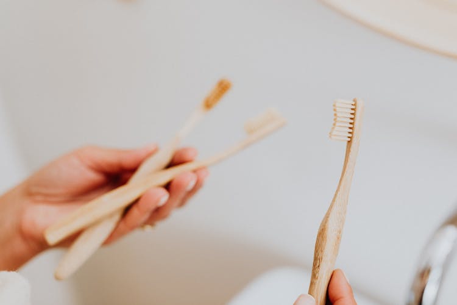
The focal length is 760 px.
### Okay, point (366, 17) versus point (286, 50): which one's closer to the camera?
point (366, 17)

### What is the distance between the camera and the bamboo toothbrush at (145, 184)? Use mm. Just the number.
503

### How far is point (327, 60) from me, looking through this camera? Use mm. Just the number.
535

